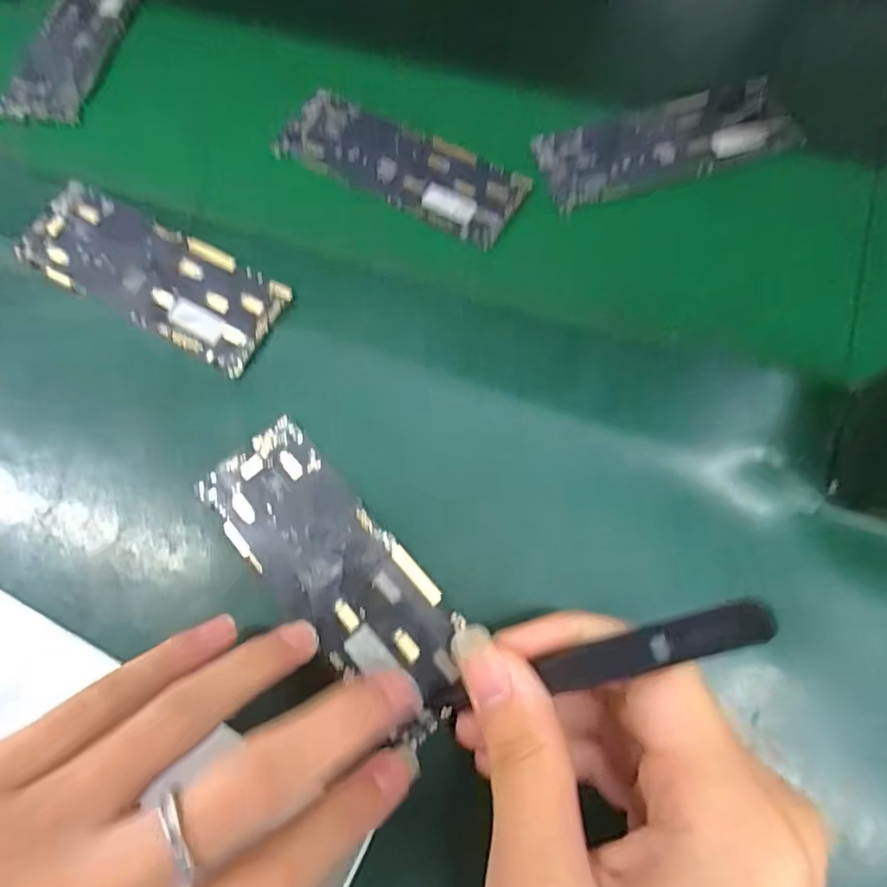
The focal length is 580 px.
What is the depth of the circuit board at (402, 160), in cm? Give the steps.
Endpoints: (294, 118), (513, 217)
Physical span ≈ 11.7 cm
Span in the image = √((513 - 294)² + (217 - 118)²) = 240 px
Distance from the camera = focal length × physical span / span in the image = 580 × 11.7 / 240 = 28.3 cm
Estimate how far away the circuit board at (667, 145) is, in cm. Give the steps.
Endpoints: (541, 178), (784, 111)
Physical span ≈ 12.0 cm
Span in the image = √((784 - 541)² + (178 - 111)²) = 252 px
Distance from the camera = focal length × physical span / span in the image = 580 × 12.0 / 252 = 27.6 cm
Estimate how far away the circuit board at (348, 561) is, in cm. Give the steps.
Endpoints: (234, 453), (456, 713)
Physical span ≈ 12.5 cm
Span in the image = √((456 - 234)² + (713 - 453)²) = 342 px
Distance from the camera = focal length × physical span / span in the image = 580 × 12.5 / 342 = 21.2 cm
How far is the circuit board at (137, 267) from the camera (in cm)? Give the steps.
Endpoints: (38, 214), (266, 337)
Physical span ≈ 11.4 cm
Span in the image = √((266 - 38)² + (337 - 214)²) = 259 px
Distance from the camera = focal length × physical span / span in the image = 580 × 11.4 / 259 = 25.5 cm
